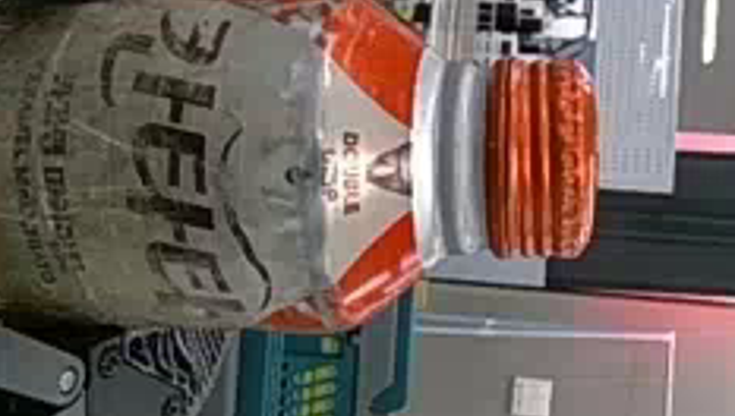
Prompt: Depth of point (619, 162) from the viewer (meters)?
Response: 1.477 meters from the camera.

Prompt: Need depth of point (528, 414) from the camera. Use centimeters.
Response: Somewhere near 225.3 centimeters.

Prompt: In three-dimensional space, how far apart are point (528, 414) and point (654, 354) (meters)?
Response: ~0.461 meters

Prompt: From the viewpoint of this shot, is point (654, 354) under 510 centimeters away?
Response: Yes

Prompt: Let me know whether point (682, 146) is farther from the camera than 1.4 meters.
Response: Yes

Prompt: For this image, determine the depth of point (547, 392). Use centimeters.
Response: Roughly 223.9 centimeters.

